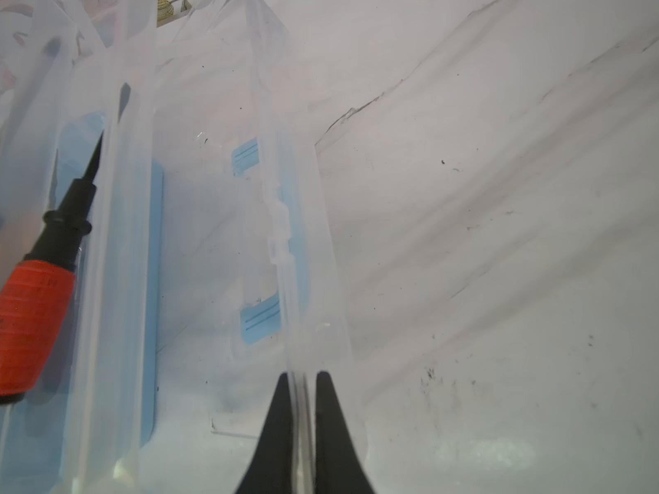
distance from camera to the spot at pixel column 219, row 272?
0.233 m

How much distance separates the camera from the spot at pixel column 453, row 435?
0.182 m

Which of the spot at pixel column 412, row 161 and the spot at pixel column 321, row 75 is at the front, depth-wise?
the spot at pixel column 412, row 161

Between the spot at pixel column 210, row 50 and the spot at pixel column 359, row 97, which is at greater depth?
the spot at pixel column 210, row 50

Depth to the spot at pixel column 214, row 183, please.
0.257 m

